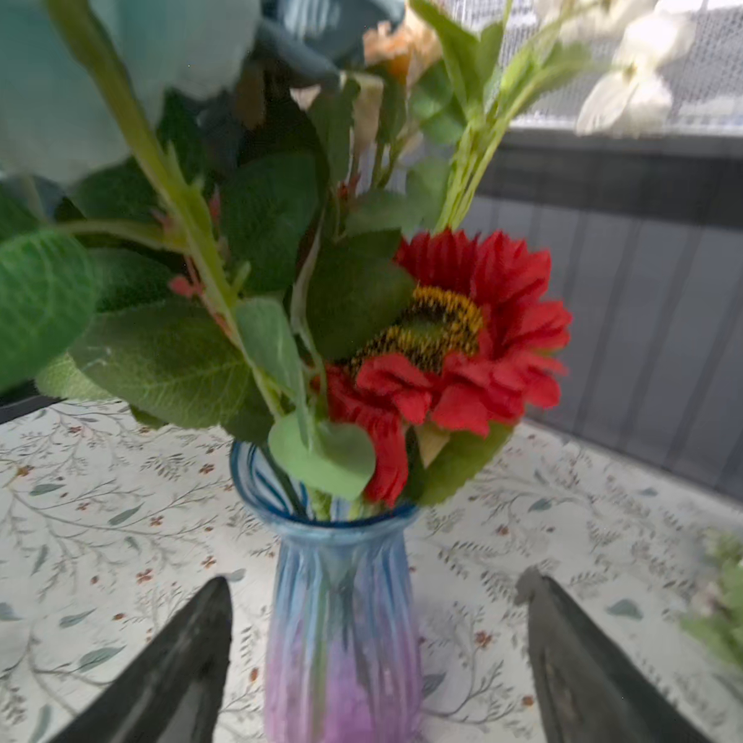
Suppose an object were set at the exact midpoint of the blue vase and the red daisy-like flower at (460, 364). Would it show up left of the blue vase in the image? no
If objects were handed over in order from the top of the image to the bottom, which of the red daisy-like flower at (460, 364) or the blue vase would be handed over last? the blue vase
If the blue vase were moved to exactly where the red daisy-like flower at (460, 364) is, would it look smaller in the photo? no
Would pushing the blue vase away from the red daisy-like flower at (460, 364) send it rightward in this image? no
